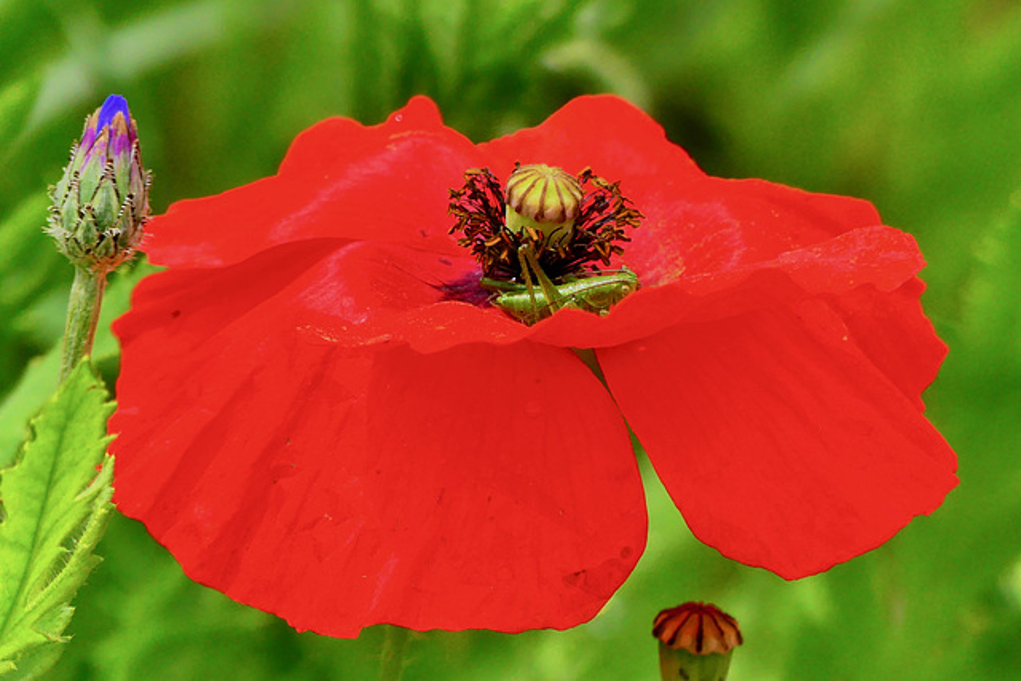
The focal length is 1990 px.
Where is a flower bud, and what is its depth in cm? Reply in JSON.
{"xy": [102, 192], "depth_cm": 16.2}
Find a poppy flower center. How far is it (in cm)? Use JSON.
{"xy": [544, 240], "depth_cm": 18.4}
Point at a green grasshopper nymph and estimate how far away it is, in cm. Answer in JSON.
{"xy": [559, 294], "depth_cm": 17.7}
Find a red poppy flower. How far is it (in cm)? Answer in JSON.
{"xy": [500, 410], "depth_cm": 16.0}
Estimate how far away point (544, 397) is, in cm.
16.2
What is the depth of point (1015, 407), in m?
0.22
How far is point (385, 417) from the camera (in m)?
0.16
